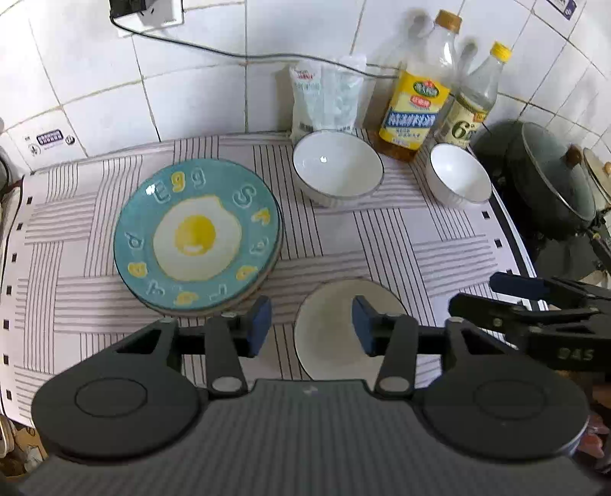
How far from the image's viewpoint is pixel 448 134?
436 millimetres

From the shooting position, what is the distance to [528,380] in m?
0.050

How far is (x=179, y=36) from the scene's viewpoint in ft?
0.896

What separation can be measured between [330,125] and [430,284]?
0.876 feet

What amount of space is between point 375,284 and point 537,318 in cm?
17.9

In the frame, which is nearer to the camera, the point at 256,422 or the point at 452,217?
the point at 256,422

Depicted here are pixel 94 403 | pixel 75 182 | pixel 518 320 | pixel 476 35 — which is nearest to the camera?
pixel 94 403

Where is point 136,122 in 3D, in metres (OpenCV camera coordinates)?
(-0.277, -0.185, 0.370)

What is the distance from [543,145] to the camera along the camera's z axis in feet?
1.490

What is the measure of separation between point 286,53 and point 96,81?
0.283 metres

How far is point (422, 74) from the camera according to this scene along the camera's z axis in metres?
0.324

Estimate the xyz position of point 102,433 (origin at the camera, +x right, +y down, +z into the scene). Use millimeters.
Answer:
(-42, 39, 36)

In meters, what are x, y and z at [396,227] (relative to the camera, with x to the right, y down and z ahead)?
(0.124, -0.016, 0.401)

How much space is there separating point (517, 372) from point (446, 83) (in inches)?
15.64

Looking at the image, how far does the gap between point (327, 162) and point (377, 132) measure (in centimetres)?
12.0

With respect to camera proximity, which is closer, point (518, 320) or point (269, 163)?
point (518, 320)

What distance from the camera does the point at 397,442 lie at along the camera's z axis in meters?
0.043

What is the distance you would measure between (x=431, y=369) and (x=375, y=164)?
0.282 m

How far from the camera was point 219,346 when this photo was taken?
0.255 ft

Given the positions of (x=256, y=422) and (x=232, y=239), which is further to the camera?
(x=232, y=239)

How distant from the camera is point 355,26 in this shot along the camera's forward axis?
0.314 meters

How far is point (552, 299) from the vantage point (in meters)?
0.178

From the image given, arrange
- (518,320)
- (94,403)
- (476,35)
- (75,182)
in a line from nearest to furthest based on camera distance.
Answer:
(94,403), (518,320), (476,35), (75,182)
